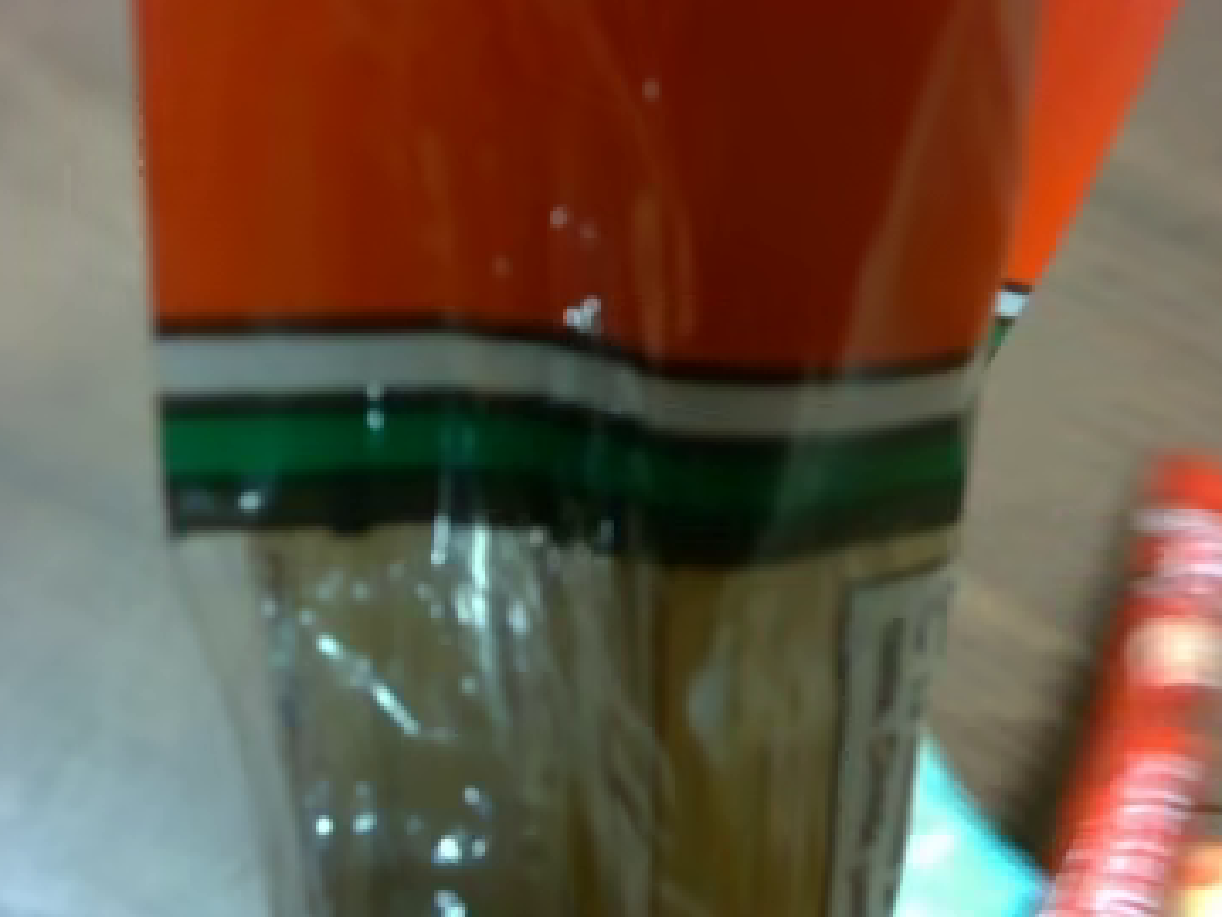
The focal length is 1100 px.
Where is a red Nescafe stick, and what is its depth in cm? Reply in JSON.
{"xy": [1182, 626], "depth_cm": 28.6}
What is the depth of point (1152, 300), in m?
0.280
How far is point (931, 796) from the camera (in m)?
0.281
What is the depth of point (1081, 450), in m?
0.282
